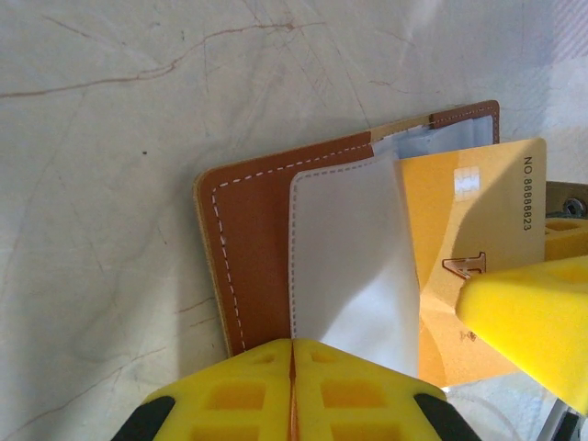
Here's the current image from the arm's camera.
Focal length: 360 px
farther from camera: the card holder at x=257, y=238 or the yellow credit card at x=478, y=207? The yellow credit card
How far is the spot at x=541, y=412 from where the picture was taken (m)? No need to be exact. About 0.30m
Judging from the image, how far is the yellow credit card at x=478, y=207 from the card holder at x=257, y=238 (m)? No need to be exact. About 0.08m
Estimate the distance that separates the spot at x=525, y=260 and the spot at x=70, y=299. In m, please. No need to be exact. About 0.13m
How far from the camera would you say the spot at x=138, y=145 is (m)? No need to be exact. About 0.07m
